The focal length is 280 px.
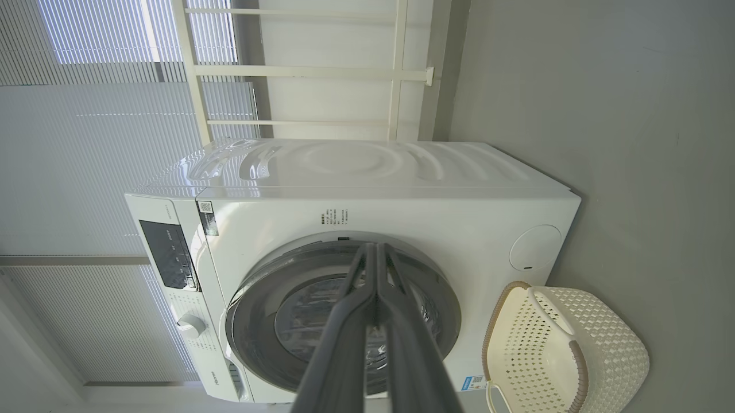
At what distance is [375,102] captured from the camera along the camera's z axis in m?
1.05

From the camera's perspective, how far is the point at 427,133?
1051mm

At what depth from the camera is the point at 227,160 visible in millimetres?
588

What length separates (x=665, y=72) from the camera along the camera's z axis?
14.06 inches

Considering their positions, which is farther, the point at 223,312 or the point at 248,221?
the point at 223,312

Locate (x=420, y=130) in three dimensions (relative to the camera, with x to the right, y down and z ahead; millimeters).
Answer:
(206, -288, 1092)

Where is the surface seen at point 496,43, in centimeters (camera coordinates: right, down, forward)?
(37.5, -46.9, 81.1)

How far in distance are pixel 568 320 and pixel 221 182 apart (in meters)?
0.59

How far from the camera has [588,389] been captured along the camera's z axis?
0.34m

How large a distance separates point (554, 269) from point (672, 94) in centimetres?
35.4

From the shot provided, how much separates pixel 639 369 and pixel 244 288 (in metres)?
0.59

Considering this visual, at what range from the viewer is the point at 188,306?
0.55m

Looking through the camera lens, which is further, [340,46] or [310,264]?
[340,46]

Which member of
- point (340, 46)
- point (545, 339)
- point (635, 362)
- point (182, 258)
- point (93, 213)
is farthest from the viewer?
point (93, 213)

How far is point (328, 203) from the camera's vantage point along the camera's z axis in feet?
1.47

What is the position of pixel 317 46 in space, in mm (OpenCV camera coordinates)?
(-176, -560, 989)

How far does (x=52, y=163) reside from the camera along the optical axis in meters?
1.07

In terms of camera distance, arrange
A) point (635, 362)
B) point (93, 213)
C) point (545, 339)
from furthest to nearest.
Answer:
point (93, 213) → point (545, 339) → point (635, 362)

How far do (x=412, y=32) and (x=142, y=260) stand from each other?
151.4cm

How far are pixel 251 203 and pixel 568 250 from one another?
1.915ft

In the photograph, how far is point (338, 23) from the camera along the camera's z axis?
3.177 ft

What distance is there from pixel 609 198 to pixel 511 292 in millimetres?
229

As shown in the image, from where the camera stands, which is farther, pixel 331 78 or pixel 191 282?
pixel 331 78
